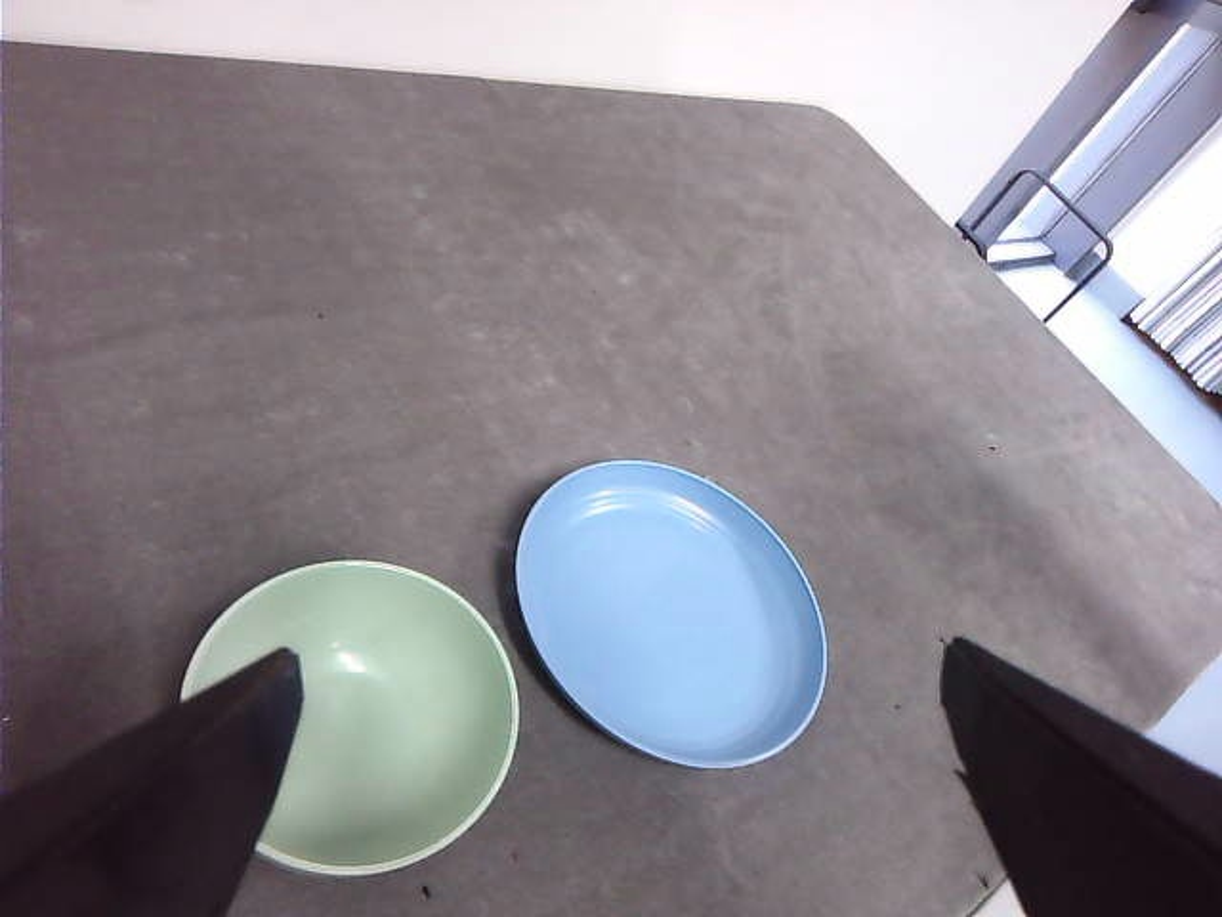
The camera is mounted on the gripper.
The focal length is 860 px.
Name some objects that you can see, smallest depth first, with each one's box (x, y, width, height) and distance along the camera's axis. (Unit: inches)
- green bowl: [181, 562, 338, 313]; 16.4 in
- blue plate: [516, 460, 311, 308]; 20.7 in

